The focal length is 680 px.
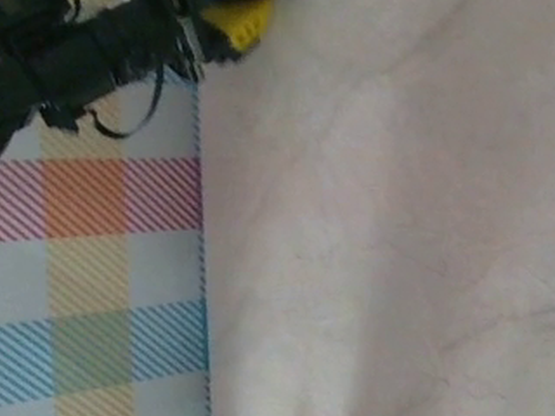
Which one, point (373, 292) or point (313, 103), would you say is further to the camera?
point (313, 103)

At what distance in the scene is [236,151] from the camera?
0.69 meters

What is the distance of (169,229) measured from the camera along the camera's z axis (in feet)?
2.75

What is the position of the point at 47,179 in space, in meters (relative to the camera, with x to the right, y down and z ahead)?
(-0.250, -0.031, 0.779)

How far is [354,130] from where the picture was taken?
0.49 m

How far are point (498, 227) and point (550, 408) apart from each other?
0.10m

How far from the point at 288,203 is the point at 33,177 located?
0.33 meters

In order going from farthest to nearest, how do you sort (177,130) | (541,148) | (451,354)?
(177,130) > (451,354) > (541,148)

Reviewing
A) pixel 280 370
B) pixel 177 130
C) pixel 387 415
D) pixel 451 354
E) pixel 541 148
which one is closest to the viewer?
pixel 541 148

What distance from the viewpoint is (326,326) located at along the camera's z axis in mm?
549

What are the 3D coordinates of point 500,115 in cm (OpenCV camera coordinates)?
(12.2, -5.1, 36.1)

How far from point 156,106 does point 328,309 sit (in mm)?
394

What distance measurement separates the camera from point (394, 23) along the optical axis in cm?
44.5

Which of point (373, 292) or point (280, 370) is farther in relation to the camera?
point (280, 370)

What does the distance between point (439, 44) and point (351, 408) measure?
0.928 feet

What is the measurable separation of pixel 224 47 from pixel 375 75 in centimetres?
15.2

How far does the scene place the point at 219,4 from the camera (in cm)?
55.9

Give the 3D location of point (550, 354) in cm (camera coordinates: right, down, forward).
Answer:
(14.1, 7.6, 33.8)

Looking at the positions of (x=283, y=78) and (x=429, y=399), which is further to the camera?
(x=283, y=78)

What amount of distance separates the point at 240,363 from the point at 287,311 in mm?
135

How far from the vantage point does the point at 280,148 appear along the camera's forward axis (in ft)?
1.99

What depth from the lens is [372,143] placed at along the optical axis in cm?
47.7

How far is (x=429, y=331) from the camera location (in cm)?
42.8
